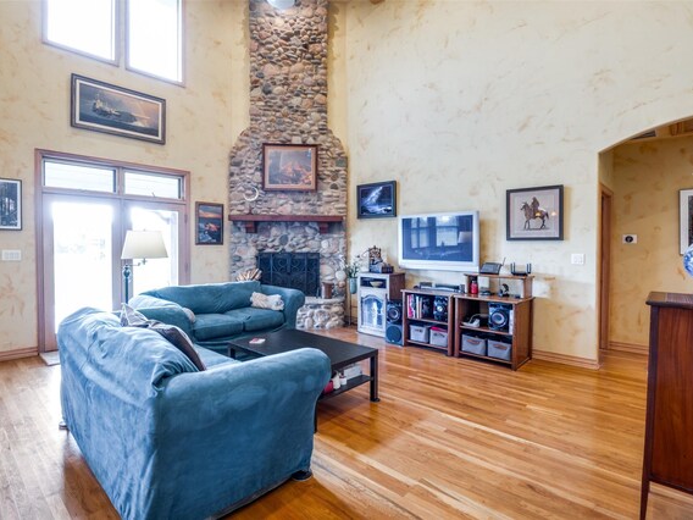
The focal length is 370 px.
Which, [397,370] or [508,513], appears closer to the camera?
[508,513]

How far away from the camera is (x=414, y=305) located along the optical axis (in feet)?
16.0

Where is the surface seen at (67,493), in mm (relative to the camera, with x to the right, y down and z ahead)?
(-1469, 1232, 1981)

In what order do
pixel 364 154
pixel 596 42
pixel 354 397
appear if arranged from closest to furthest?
pixel 354 397 < pixel 596 42 < pixel 364 154

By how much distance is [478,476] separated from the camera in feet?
6.92

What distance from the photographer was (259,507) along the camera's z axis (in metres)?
1.88

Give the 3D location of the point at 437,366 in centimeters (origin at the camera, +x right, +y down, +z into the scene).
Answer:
(99, 116, 404)

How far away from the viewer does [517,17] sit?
4.40 metres

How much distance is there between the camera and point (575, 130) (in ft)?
13.3

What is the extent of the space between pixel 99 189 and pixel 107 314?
129 inches

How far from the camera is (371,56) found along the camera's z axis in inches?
236

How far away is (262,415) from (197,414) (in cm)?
35

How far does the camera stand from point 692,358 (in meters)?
1.54

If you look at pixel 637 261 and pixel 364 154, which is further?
pixel 364 154

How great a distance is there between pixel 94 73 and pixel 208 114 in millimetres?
1506

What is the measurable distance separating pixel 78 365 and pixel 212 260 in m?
3.98

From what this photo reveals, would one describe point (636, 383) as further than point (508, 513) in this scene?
Yes

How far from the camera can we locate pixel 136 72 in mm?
5182

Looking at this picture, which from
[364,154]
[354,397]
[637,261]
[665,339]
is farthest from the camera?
[364,154]

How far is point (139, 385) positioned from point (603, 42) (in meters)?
5.05

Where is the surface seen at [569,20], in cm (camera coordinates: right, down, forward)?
(243, -262, 405)

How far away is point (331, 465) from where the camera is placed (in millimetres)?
2230

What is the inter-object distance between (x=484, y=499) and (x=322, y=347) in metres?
1.64
